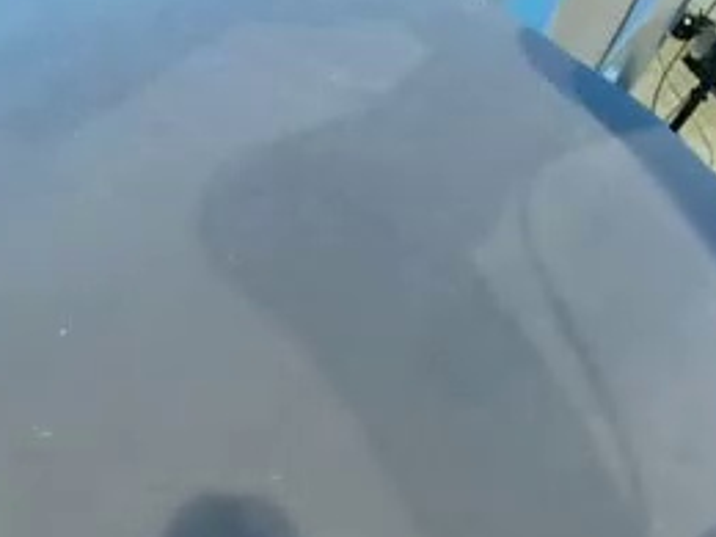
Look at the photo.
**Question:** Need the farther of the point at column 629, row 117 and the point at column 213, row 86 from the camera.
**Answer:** The point at column 629, row 117.

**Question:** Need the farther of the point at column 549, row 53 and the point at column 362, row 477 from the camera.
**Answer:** The point at column 549, row 53.

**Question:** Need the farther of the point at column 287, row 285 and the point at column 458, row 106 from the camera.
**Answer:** The point at column 458, row 106.

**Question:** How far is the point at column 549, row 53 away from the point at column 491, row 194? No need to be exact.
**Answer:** About 21 cm.

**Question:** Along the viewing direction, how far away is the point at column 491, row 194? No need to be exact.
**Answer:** About 40 cm.

